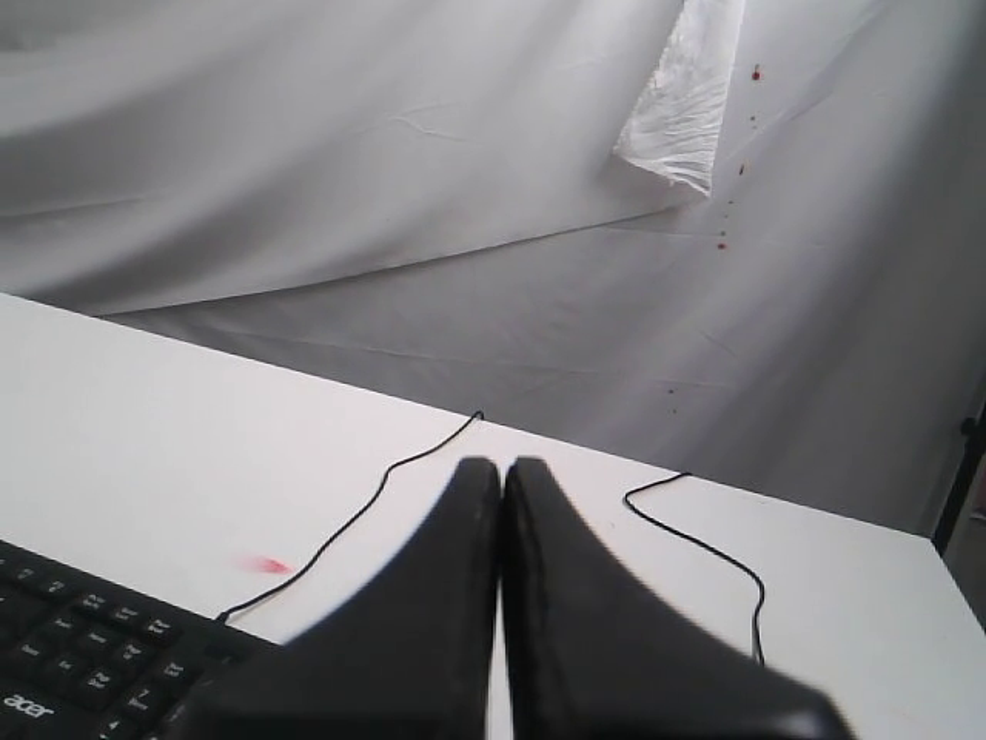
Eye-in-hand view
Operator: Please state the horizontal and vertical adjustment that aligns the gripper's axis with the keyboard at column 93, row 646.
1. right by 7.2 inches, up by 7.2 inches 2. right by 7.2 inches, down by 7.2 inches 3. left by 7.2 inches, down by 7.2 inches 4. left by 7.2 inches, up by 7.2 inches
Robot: 3. left by 7.2 inches, down by 7.2 inches
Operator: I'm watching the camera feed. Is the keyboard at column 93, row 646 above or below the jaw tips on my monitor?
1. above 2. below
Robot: 2. below
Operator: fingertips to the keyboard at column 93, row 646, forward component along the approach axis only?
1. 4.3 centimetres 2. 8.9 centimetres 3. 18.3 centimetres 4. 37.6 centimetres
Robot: 3. 18.3 centimetres
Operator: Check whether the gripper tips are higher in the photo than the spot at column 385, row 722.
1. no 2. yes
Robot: 2. yes
